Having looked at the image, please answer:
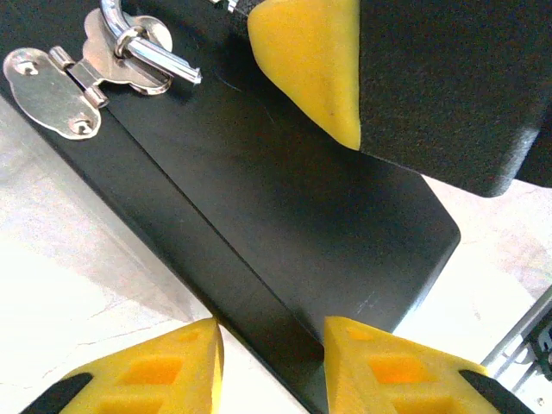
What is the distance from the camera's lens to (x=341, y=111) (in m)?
0.07

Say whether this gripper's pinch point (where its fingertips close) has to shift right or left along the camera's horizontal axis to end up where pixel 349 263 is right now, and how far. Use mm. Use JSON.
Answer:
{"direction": "right", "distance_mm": 22}

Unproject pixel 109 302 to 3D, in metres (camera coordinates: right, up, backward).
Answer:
(-0.112, -0.065, -0.232)

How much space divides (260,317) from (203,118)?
0.05m

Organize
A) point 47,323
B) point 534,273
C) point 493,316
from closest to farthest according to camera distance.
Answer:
1. point 47,323
2. point 493,316
3. point 534,273

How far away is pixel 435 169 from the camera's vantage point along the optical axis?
2.81 inches

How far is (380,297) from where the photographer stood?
99 millimetres

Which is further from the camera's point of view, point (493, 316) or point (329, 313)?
point (493, 316)

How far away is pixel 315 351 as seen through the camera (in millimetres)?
91

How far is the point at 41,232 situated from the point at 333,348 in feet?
0.72

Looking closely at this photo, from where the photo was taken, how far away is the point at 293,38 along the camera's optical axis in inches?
2.62

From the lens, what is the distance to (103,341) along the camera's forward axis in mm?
228

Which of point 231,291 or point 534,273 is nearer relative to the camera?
point 231,291

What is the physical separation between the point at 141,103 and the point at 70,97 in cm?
1.5

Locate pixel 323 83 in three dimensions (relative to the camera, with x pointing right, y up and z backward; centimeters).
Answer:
(1.1, 2.6, -7.0)

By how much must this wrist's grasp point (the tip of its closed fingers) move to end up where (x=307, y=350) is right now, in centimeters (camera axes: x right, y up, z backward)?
(0.9, -0.3, 0.3)

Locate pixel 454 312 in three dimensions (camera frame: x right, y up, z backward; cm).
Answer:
(19.5, -11.1, -35.8)

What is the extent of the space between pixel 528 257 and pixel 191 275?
1.571 feet

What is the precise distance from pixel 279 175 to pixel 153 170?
3.4 centimetres

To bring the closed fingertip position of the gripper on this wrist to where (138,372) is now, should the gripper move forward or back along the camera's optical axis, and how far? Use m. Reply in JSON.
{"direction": "back", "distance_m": 0.024}

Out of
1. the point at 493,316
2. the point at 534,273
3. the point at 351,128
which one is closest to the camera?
the point at 351,128

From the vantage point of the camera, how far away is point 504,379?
366 mm

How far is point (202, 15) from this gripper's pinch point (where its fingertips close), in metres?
0.09

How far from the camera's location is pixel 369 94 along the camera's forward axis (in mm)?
67

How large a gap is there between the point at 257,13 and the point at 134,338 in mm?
230

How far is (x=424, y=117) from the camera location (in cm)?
6.4
